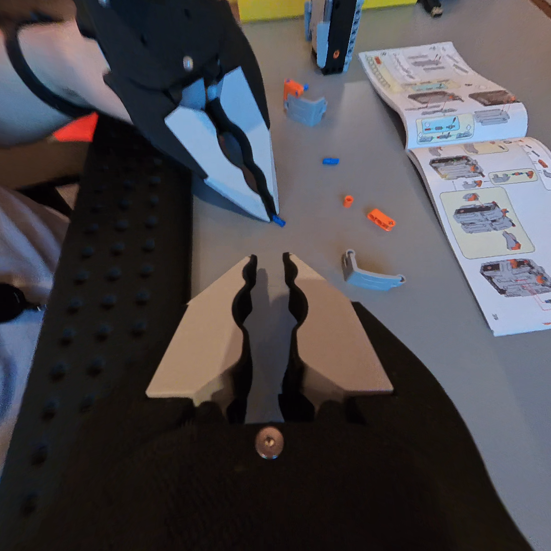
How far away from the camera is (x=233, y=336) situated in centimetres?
8.0

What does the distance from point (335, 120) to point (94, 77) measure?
0.221m

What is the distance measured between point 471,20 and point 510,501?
549mm

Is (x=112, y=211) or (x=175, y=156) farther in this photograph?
(x=112, y=211)

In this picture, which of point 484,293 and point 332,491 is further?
point 484,293

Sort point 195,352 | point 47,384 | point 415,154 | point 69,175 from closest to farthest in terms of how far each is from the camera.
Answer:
1. point 195,352
2. point 47,384
3. point 415,154
4. point 69,175

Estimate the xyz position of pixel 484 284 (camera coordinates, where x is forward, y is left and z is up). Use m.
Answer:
(0.185, -0.162, -0.007)

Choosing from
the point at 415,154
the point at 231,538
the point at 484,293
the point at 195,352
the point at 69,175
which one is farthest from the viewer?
the point at 69,175

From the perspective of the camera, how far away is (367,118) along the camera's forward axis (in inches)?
10.47

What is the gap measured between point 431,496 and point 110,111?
0.270m

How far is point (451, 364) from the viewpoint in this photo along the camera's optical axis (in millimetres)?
165

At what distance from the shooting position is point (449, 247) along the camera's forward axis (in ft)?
0.662

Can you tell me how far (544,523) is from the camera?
0.131 m

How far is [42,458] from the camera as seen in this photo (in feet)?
0.427

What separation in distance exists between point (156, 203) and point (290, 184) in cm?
12.2

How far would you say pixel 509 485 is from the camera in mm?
137

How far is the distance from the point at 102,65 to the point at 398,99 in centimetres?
27.2

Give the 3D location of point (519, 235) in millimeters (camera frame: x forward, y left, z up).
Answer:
(202, -206, 34)

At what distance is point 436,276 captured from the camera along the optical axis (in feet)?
0.628

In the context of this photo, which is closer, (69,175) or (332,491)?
(332,491)

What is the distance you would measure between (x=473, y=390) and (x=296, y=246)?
0.519 ft

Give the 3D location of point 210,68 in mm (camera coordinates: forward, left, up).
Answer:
(150, 41, 131)

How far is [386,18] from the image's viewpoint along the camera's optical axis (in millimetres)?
347
